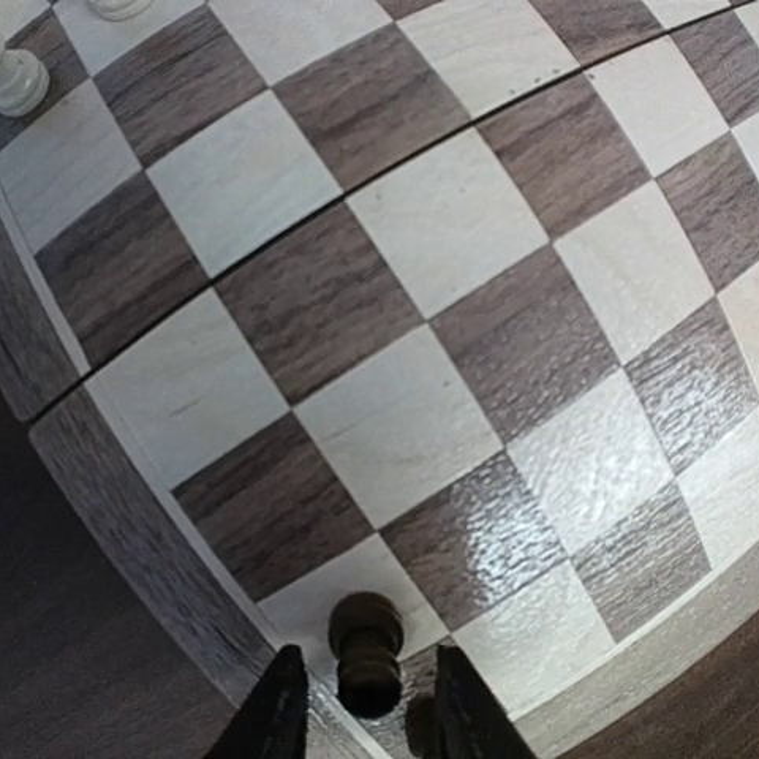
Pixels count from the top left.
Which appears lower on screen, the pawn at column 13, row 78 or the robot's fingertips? the robot's fingertips
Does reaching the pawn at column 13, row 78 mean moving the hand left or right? left
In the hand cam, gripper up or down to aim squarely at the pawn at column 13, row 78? up
